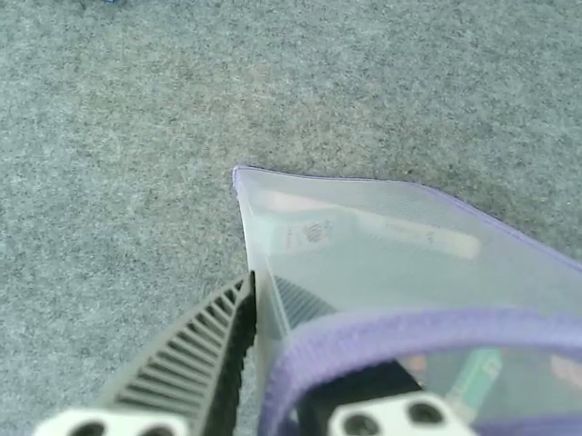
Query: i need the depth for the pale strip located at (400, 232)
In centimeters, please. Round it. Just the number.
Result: 26
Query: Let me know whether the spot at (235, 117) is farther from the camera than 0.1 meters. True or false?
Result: true
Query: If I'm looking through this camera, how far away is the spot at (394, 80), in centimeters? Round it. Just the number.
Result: 31
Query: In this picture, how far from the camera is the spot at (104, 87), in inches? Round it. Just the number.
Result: 12
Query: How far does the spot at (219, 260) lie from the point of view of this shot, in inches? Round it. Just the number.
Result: 11
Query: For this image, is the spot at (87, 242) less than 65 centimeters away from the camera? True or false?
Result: true
